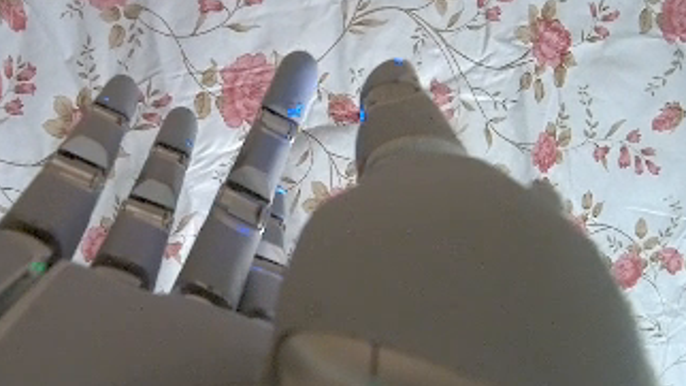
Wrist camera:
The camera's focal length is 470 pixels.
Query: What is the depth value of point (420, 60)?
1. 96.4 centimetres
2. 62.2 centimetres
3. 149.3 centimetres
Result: 2. 62.2 centimetres
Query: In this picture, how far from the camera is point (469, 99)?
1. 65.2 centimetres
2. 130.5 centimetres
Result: 1. 65.2 centimetres
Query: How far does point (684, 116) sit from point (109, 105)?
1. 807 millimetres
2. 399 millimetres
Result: 1. 807 millimetres
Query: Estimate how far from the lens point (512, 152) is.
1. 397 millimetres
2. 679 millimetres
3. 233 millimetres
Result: 2. 679 millimetres
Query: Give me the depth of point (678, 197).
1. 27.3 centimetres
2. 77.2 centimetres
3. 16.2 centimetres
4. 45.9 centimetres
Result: 2. 77.2 centimetres
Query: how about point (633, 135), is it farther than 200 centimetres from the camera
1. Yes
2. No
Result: 2. No
